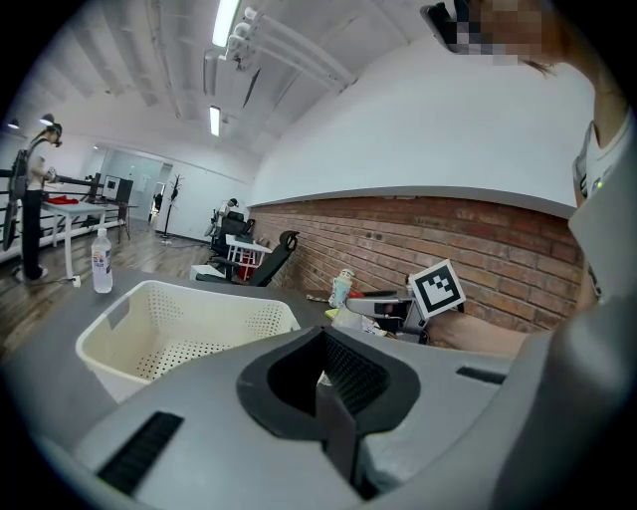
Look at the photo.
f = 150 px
Prompt: So how far is pixel (224, 340) from pixel (398, 174), in cm? Return JSON.
Response: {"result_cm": 91.2}

Prompt: is the camera less than 29 cm away from pixel (449, 257)
Return JSON.
Response: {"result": false}

Prompt: What's the camera depth reading for pixel (291, 303), in cm? Return JSON.
Response: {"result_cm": 71.0}

Prompt: how far past pixel (219, 346) is pixel (398, 174), depth-wise
(Unit: cm) Return JSON.
Response: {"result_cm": 29.7}

